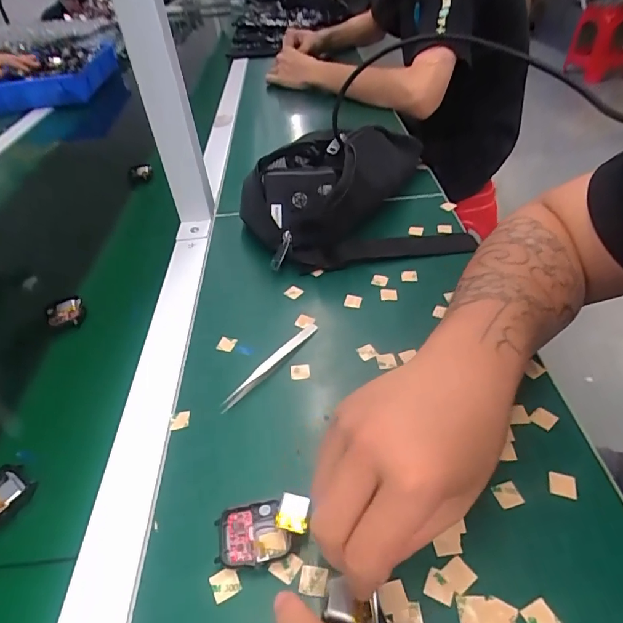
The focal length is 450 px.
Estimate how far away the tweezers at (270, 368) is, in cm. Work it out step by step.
Edge pixels: (221, 408), (315, 324)
Physical size parallel to the image plane ≈ 10.7 cm
Apparent size = sqrt((315 - 221)^2 + (408 - 324)^2) = 126 px
Distance from the camera = focal length * physical size / apparent size = 450 * 10.7 / 126 = 38.2 cm
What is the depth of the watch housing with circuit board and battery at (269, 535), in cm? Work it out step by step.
Edge pixels: (219, 544), (308, 519)
Physical size parallel to the image plane ≈ 5.6 cm
Apparent size = sqrt((308 - 219)^2 + (544 - 519)^2) = 92 px
Distance from the camera = focal length * physical size / apparent size = 450 * 5.6 / 92 = 27.4 cm
